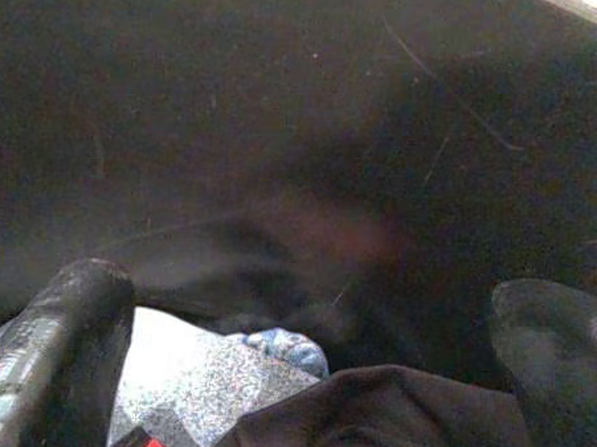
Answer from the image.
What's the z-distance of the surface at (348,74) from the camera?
14 centimetres

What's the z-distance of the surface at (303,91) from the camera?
15 centimetres

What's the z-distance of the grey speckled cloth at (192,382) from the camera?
21 centimetres

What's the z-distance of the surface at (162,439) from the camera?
20 centimetres

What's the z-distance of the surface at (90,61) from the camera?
15 centimetres

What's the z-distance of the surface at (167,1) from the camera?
14 centimetres

